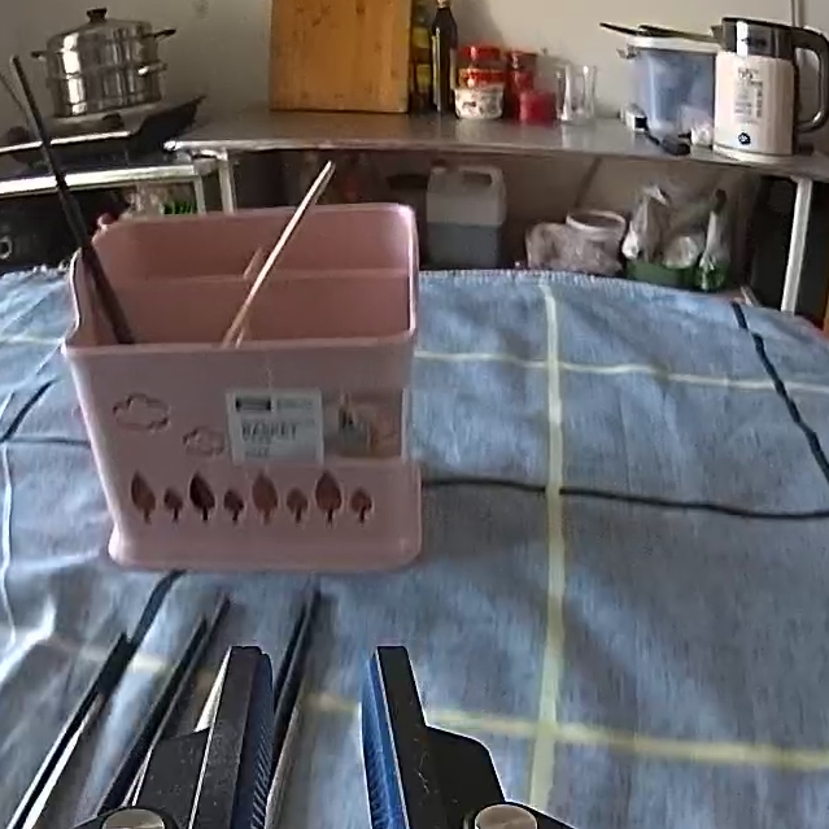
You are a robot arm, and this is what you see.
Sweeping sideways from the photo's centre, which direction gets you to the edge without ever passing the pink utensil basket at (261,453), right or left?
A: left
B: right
B
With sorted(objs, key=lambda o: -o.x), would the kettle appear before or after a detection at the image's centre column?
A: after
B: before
B
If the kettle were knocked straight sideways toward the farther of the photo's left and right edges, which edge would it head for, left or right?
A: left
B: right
A
